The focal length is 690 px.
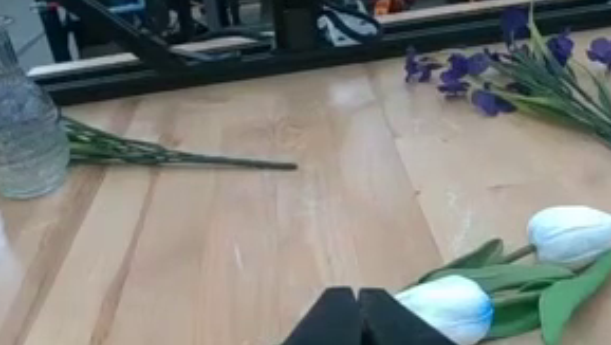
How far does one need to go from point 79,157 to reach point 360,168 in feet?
0.805

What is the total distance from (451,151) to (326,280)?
175 mm

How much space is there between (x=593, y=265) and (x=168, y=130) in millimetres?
404

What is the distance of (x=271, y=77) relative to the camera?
0.722m

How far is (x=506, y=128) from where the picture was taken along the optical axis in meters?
0.533

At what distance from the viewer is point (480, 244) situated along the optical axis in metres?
0.395

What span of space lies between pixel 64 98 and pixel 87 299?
0.390 metres

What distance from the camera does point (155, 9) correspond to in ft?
8.593

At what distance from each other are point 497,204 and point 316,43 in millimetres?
359

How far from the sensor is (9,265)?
0.444 m

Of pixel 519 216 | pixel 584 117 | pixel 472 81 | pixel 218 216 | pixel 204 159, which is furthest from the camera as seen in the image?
pixel 472 81

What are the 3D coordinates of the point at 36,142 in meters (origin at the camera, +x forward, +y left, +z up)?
(0.519, 0.205, 0.022)

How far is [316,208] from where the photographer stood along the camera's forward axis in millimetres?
459

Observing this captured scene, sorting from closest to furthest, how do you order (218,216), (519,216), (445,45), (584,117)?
(519,216) → (218,216) → (584,117) → (445,45)

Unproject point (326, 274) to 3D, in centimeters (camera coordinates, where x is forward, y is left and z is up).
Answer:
(38.9, -1.2, -5.8)

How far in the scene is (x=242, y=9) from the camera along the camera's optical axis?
2.799m

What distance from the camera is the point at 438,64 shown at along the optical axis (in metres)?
0.666

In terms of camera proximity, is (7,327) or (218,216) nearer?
(7,327)

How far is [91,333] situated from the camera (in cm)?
36.6

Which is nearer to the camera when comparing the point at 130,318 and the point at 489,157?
the point at 130,318

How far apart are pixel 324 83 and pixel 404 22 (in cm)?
14.6

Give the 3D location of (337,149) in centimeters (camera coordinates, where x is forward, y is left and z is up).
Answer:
(54.0, -2.5, 1.8)

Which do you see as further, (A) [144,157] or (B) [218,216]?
(A) [144,157]
